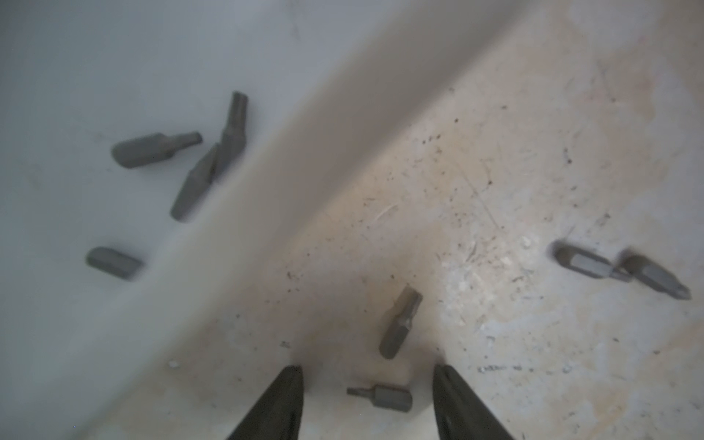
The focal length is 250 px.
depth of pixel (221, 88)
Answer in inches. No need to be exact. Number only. 3
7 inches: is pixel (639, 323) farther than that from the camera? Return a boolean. false
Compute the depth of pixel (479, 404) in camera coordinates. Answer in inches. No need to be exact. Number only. 3
